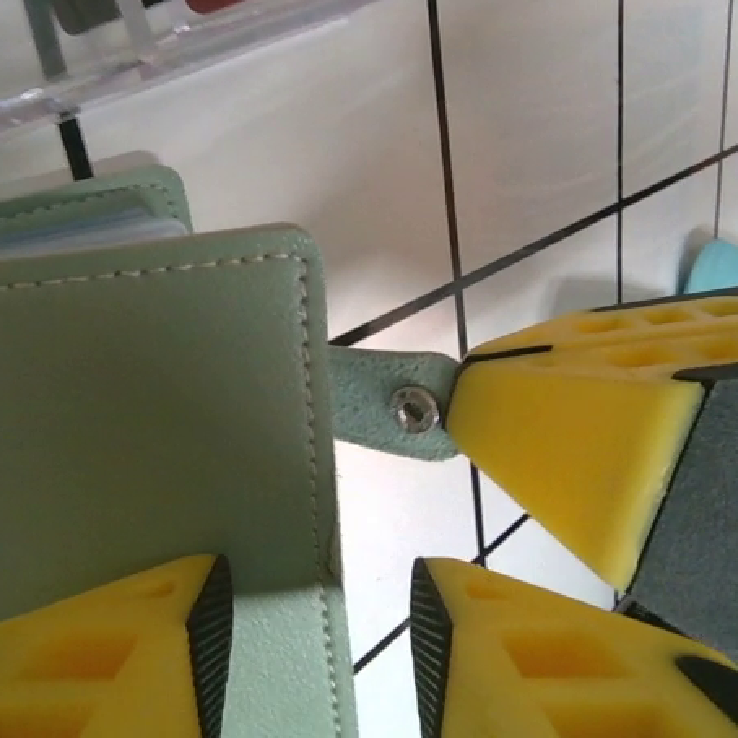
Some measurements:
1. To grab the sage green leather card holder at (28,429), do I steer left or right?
Left!
